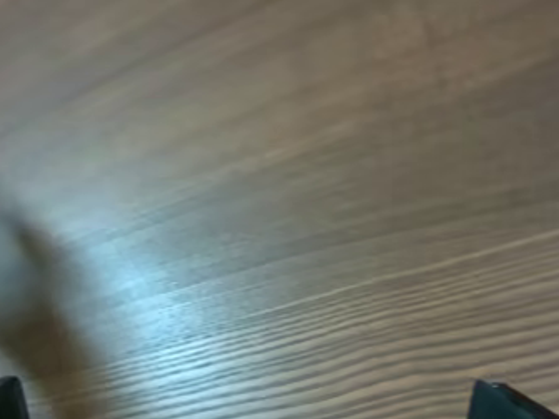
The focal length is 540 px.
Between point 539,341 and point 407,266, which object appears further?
point 407,266

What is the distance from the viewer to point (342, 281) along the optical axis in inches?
16.28

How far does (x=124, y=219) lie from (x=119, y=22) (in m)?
0.216

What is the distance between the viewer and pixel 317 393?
402mm

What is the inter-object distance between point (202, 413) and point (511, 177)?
0.294 m

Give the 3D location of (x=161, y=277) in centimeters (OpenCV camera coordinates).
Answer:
(-10.4, 6.0, 47.4)

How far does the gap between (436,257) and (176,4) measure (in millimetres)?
356

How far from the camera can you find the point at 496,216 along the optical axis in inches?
15.10

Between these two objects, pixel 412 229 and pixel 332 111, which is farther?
pixel 332 111

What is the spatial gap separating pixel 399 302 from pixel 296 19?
10.35 inches

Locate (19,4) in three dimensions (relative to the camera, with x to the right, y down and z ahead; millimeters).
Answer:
(-312, -246, 634)

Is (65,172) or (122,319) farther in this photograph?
(65,172)

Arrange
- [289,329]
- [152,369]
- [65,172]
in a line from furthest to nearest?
1. [65,172]
2. [152,369]
3. [289,329]

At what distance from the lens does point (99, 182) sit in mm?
525

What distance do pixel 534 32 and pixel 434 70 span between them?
74 mm

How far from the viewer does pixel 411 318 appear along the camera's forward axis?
0.389 meters

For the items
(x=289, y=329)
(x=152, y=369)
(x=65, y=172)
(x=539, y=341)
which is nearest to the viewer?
(x=539, y=341)

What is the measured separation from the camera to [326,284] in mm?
417

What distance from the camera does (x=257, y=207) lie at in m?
0.454

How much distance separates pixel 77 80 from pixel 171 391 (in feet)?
1.105

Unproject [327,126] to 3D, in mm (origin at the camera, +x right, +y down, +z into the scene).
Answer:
(40, -69, 447)

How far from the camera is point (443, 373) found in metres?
0.374

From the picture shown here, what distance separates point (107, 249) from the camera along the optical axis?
19.78 inches
